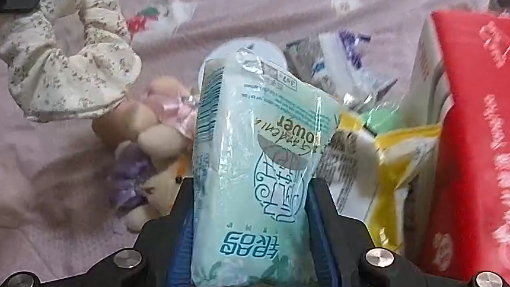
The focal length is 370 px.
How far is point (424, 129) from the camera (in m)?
0.171
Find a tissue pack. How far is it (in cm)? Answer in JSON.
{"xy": [258, 168], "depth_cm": 10.6}
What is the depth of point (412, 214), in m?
0.167
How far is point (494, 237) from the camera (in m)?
0.114
